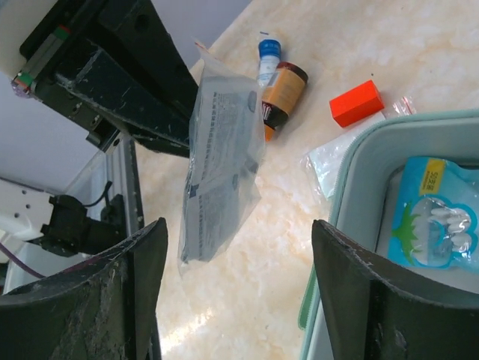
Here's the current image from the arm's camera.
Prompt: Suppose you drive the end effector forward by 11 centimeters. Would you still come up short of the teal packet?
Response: no

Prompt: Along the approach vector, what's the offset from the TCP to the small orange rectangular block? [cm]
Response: The small orange rectangular block: 20.3 centimeters.

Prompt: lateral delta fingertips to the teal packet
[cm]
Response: Best guess: 16.0 centimeters to the right.

